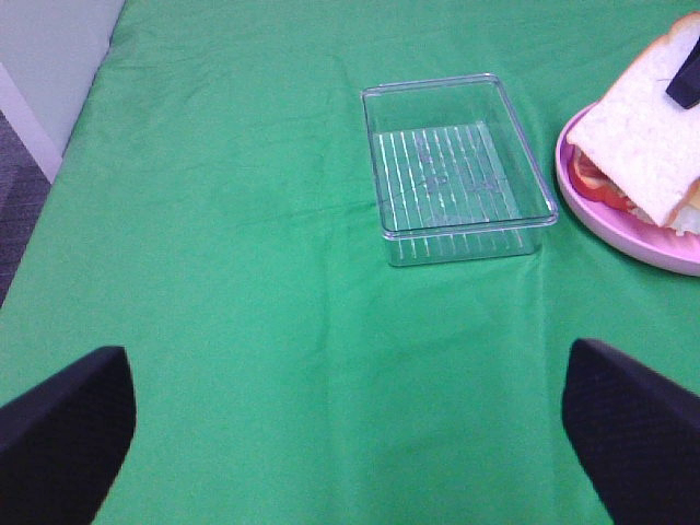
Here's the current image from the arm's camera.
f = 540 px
Looking at the image, is the plate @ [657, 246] situated on the gripper's left or right?
right
How far ahead along the tool axis is the plate from the TCP, in m?
0.292m
how much distance between gripper fingers and the sandwich
(Unit: m)
0.367m
